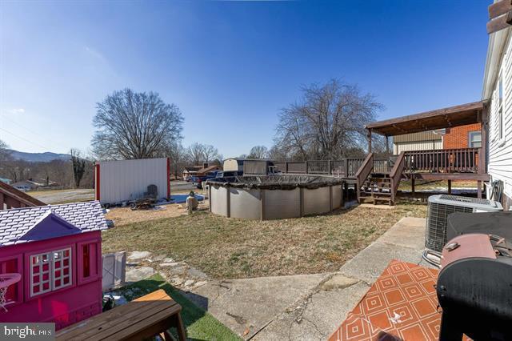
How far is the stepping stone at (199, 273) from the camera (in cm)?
369.9
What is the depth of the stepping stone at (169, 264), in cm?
412.7
